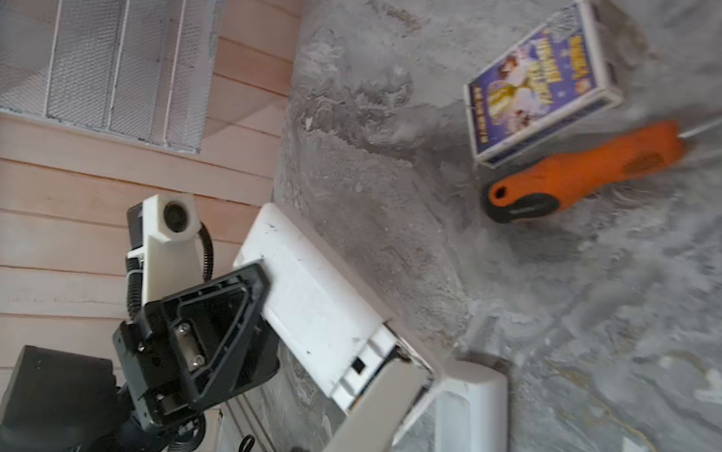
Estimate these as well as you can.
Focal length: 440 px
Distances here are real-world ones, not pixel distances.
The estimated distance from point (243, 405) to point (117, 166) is 15.6 inches.
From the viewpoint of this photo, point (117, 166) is 24.8 inches away.
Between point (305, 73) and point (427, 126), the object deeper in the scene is point (305, 73).
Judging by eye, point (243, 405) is 26.5 inches from the camera.
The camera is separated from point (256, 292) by 9.4 inches.
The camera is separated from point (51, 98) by 18.4 inches.
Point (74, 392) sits 10.8 inches from the camera.
